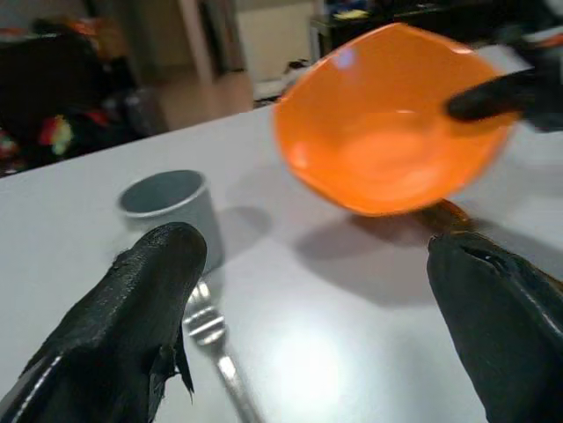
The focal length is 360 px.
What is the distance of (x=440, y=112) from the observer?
326 mm

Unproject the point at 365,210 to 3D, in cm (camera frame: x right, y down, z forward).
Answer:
(6.3, -0.3, 28.0)

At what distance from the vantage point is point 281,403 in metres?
0.223

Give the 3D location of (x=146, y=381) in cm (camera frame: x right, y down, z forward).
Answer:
(-2.6, 3.1, 6.7)

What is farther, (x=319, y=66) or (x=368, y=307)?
(x=319, y=66)

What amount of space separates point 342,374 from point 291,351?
3.9cm

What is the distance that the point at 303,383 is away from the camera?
0.760 feet

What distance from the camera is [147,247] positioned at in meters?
0.077

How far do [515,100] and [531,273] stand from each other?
0.768 feet

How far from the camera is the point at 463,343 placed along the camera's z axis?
0.275 feet

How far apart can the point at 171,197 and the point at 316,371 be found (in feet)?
0.680

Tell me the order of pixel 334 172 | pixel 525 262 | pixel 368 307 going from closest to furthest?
pixel 525 262 < pixel 368 307 < pixel 334 172

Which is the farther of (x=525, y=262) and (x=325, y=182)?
(x=325, y=182)

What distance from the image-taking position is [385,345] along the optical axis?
0.246 m

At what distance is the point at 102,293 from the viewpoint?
0.209ft

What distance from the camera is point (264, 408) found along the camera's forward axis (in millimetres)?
222

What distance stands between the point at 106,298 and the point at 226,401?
19.6cm

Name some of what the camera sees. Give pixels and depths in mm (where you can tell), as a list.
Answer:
- mug (168, 207)
- bowl (391, 132): 350 mm
- fork (215, 357): 255 mm
